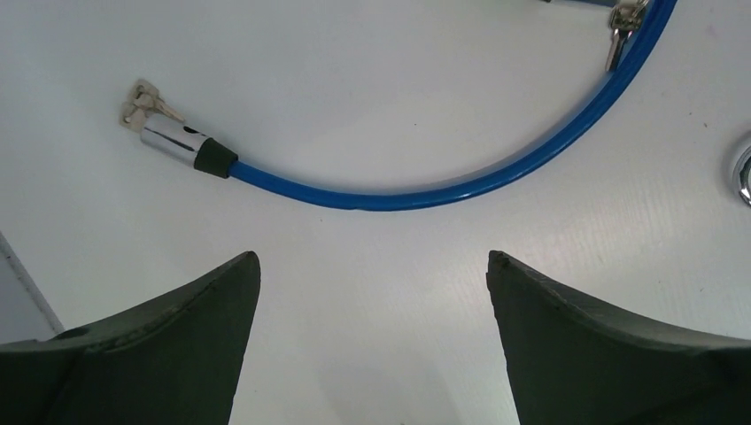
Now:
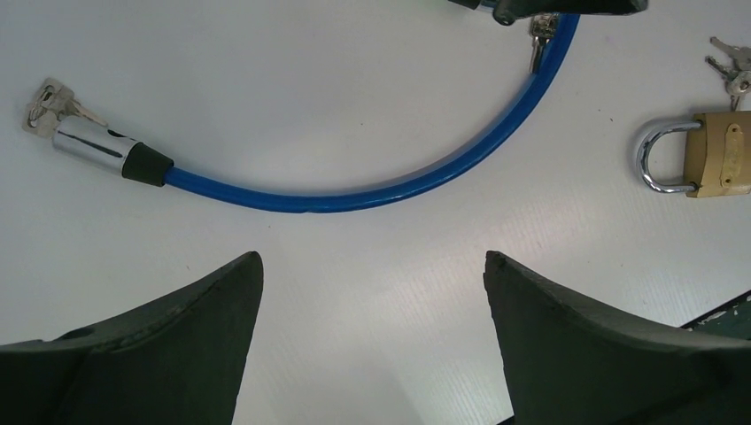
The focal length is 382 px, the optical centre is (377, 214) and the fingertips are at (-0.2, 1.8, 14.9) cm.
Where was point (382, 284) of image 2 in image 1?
[426, 284]
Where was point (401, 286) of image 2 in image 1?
[446, 287]
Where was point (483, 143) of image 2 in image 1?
[545, 148]
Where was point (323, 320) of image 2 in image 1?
[366, 312]
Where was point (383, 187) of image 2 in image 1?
[434, 188]
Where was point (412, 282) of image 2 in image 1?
[457, 284]
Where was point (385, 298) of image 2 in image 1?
[429, 297]
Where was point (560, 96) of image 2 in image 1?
[641, 96]
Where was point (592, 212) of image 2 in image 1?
[668, 229]
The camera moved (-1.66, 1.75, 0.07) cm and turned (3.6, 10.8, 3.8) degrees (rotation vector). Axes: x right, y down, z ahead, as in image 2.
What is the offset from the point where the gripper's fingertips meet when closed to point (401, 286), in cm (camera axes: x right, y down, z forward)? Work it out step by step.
Same point in image 1: (446, 287)
Lens distortion: small
With the camera's turn undone = (446, 287) rotated by (-3.6, -10.8, -3.8) degrees = (379, 308)
Parallax in x = 379 - 401 = -22 px
Pixels from centre = 379 - 377 = 2 px
Depth = (focal length × move right - pixels from centre × move ahead) / parallax = (382 × (-1.66) - 2 × 0.07) / (-22) = (-634.12 - 0.14) / (-22) = -634.26 / (-22) = 28.8 cm
Right of the camera = (x - centre x) × depth / focal length = (401 - 377) × 28.8 / 382 = 1.8 cm
Down from the camera = (y - centre y) × depth / focal length = (286 - 214) × 28.8 / 382 = 5.4 cm
Offset = (right, down, depth) - fingertips = (1.8, 5.4, 28.8) - (-0.2, 1.8, 14.9) = (2.0, 3.6, 13.9) cm
If I closed now, would that point be between the fingertips? no
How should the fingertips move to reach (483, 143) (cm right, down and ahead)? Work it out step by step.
Same point in image 1: (545, 148)
Lens distortion: small
With the camera's turn undone = (545, 148) rotated by (-3.6, -10.8, -3.8) degrees = (460, 168)
Parallax in y = 168 - 143 = 25 px
Pixels from centre = 168 - 214 = -46 px
Depth = (focal length × move down - pixels from centre × move ahead) / parallax = (382 × 1.75 - (-46) × 0.07) / 25 = (668.5 - (-3.22)) / 25 = 671.72 / 25 = 26.9 cm
Right of the camera = (x - centre x) × depth / focal length = (483 - 377) × 26.9 / 382 = 7.5 cm
Down from the camera = (y - centre y) × depth / focal length = (143 - 214) × 26.9 / 382 = -5.0 cm
Offset = (right, down, depth) - fingertips = (7.5, -5.0, 26.9) - (-0.2, 1.8, 14.9) = (7.7, -6.8, 12.0) cm
If I closed now, would that point be between the fingertips? no
